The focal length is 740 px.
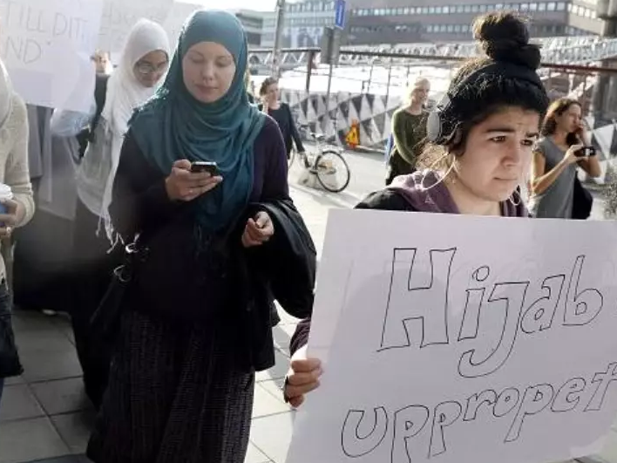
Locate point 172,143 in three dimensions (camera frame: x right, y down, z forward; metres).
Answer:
(-0.42, -0.27, 2.28)

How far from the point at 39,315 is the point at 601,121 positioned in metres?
14.5

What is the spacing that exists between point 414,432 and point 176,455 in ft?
3.00

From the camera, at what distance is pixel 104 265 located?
368 cm

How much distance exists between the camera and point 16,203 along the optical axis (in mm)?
2086

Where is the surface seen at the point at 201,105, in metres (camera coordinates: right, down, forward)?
(-0.33, -0.39, 2.27)

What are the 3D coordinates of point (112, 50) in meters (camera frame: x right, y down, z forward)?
(-1.24, -1.15, 4.68)

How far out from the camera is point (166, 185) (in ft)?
6.85

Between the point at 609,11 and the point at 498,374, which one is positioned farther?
the point at 609,11

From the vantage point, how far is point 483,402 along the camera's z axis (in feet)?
5.82

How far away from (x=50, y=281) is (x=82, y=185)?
125 cm

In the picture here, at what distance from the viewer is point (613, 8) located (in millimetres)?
26984

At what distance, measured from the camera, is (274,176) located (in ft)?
7.75

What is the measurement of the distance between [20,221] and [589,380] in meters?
1.64

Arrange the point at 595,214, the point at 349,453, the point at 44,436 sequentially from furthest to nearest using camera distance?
1. the point at 595,214
2. the point at 44,436
3. the point at 349,453

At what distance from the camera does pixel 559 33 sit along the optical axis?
258 feet

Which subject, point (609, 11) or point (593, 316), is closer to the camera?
point (593, 316)

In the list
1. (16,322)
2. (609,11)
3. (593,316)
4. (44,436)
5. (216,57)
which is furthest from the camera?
(609,11)

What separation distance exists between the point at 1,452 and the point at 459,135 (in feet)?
8.29

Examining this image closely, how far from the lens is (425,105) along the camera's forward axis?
7.48 meters

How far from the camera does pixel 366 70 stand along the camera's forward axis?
2431 centimetres

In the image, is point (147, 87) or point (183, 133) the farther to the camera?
point (147, 87)

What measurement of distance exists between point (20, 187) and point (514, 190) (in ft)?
4.84
